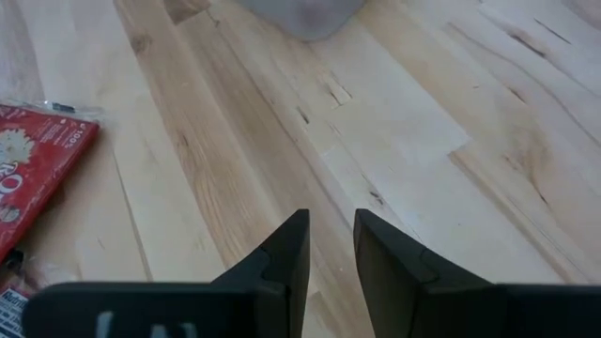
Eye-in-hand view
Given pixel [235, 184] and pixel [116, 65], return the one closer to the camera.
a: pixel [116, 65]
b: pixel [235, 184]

b

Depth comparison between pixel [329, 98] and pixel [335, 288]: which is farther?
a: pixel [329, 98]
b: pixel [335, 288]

a

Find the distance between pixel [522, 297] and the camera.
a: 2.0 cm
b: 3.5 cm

b

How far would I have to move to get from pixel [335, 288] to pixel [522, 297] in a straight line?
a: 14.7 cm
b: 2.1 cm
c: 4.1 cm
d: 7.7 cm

a

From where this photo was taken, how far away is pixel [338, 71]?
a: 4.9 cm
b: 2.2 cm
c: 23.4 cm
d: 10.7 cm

c

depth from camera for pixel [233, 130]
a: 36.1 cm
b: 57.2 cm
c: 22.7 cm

c

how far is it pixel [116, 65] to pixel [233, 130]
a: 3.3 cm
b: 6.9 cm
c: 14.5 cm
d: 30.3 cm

c

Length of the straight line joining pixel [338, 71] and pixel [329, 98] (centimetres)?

2.5 cm

